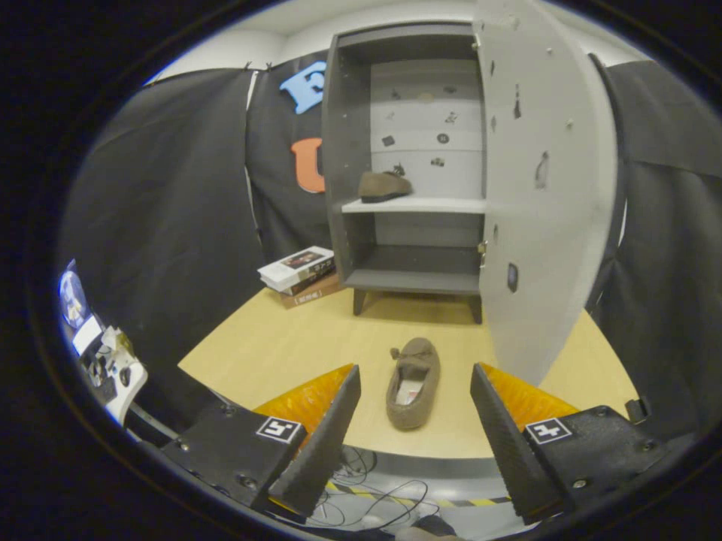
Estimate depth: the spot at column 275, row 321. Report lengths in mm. about 720 mm
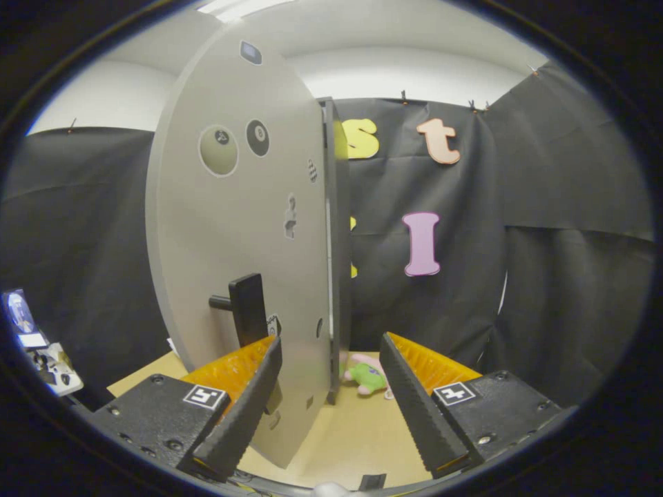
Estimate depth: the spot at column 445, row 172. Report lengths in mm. about 916 mm
